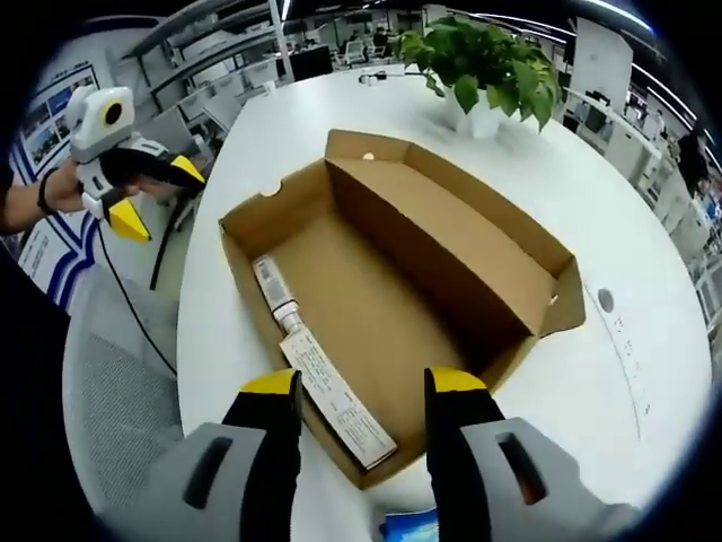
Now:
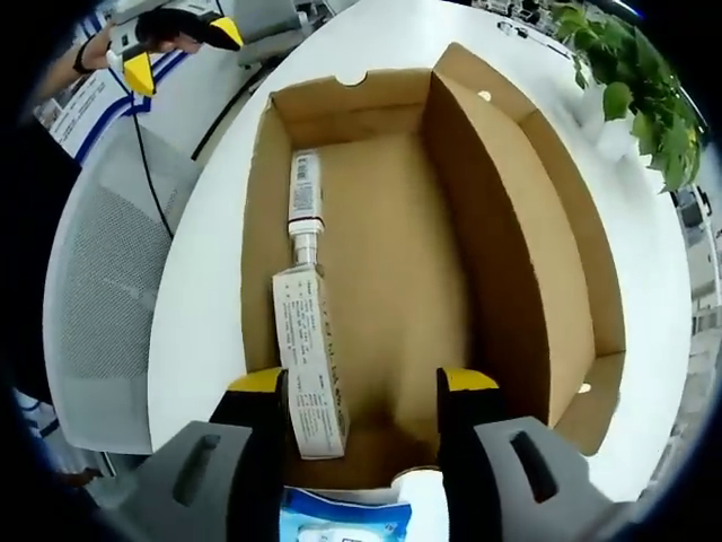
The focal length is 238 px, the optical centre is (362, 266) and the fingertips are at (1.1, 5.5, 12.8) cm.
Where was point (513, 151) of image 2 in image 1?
[407, 187]
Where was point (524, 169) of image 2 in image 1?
[422, 195]
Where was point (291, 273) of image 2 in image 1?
[292, 336]
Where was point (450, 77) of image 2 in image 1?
[339, 157]
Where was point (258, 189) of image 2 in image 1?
[246, 291]
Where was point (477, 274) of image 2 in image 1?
[434, 291]
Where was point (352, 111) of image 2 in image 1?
[281, 213]
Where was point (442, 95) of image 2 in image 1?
[339, 174]
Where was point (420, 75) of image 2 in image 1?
[318, 166]
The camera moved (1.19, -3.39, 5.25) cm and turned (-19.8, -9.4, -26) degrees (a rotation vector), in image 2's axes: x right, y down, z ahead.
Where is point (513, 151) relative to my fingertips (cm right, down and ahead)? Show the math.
Same point in image 1: (407, 187)
Lens distortion: too large to triangulate
Depth ≈ 15.5 cm
Right of the camera ≈ 12.9 cm
Down from the camera ≈ -9.8 cm
Offset = (right, down, depth) − fingertips = (12.9, -9.8, 15.5) − (1.1, 5.5, 12.8) = (11.8, -15.3, 2.7) cm
If I closed now, would that point be between the fingertips? no
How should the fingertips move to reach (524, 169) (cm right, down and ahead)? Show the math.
Same point in image 1: (422, 195)
Lens distortion: too large to triangulate
Depth ≈ 15.1 cm
Right of the camera ≈ 13.3 cm
Down from the camera ≈ -8.0 cm
Offset = (right, down, depth) − fingertips = (13.3, -8.0, 15.1) − (1.1, 5.5, 12.8) = (12.2, -13.5, 2.3) cm
If I closed now, would that point be between the fingertips? no
